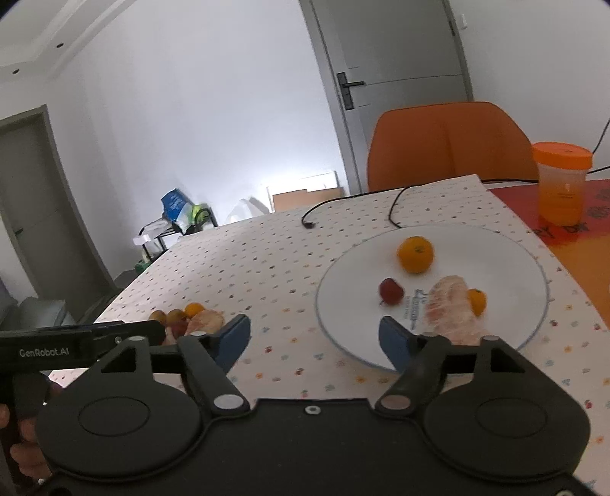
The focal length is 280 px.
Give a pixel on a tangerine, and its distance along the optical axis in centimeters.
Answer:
[416, 255], 27.3 centimeters

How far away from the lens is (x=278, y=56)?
4.575ft

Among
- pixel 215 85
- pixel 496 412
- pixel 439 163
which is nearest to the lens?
pixel 496 412

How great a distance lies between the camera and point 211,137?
170.4 centimetres

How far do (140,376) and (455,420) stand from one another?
0.249 ft

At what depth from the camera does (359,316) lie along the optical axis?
0.250 metres

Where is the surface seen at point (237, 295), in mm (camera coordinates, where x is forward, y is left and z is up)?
(353, 98, -54)

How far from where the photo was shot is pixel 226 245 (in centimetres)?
51.8

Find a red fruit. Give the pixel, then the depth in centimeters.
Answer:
(391, 291), 25.2 centimeters

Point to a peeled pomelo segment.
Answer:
[452, 309]

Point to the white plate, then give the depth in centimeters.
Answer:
(343, 305), 25.3 centimeters

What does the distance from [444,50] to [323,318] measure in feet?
5.719

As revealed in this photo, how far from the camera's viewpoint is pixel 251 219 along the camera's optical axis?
0.607 metres

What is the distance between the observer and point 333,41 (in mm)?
1302

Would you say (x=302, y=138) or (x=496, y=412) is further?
(x=302, y=138)

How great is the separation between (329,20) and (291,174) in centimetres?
101.4

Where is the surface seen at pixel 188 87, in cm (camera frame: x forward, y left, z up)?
(153.9, 84.0, 110.5)

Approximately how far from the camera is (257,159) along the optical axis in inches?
68.46

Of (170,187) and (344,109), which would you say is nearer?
(344,109)

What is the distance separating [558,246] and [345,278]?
0.277 m

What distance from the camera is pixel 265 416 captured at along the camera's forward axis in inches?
2.07
